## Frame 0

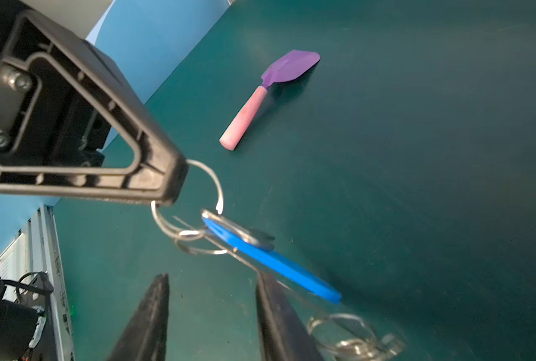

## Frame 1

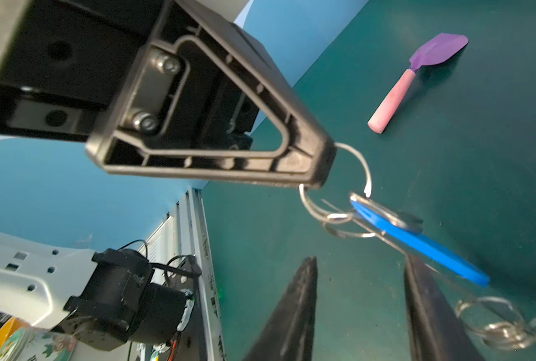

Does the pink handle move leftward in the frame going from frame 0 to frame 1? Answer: No.
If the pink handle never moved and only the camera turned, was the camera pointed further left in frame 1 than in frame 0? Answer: Yes.
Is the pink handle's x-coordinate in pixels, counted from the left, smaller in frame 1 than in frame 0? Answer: No.
